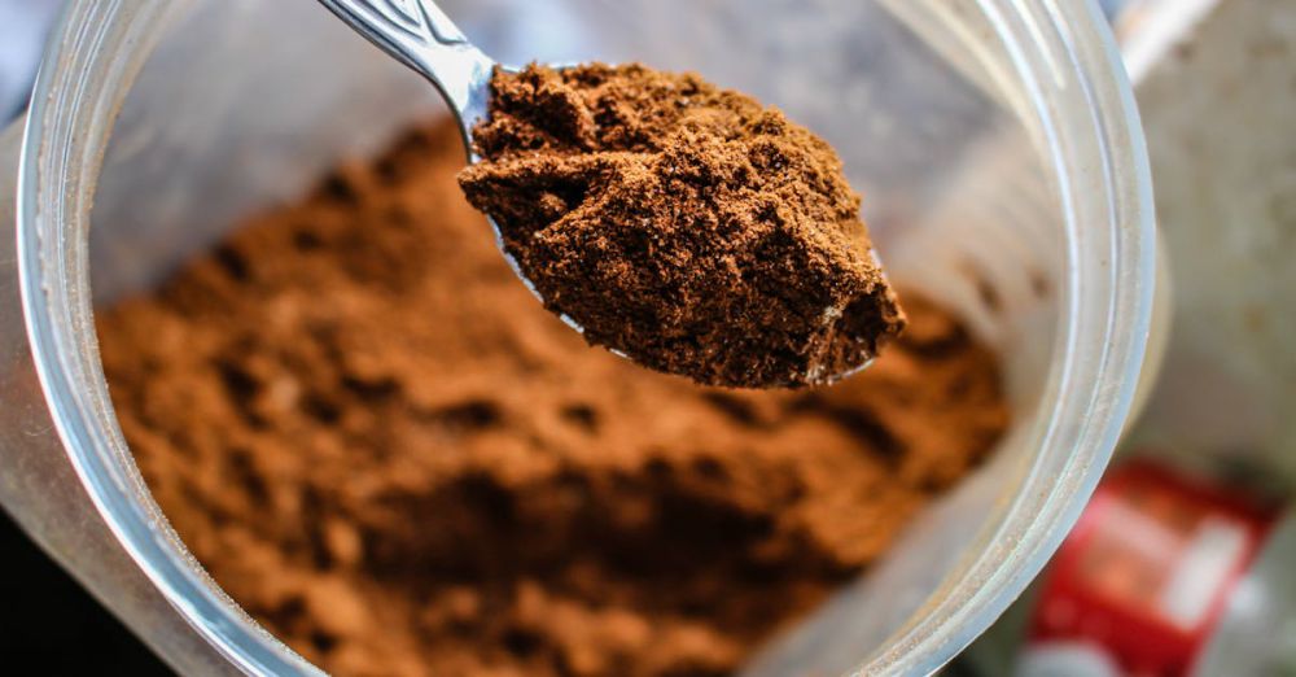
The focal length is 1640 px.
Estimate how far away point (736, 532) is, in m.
0.23
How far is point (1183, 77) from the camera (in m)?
0.22
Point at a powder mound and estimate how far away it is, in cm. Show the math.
Position in the image: (681, 223)
Opposite edges: (482, 122), (891, 336)
Span in the image = √((891 − 482)² + (336 − 122)²) = 462 px
True span ≈ 4.8 cm
Depth = focal length × true span / span in the image = 1640 × 4.8 / 462 = 17.0 cm
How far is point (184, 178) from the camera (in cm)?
23.6
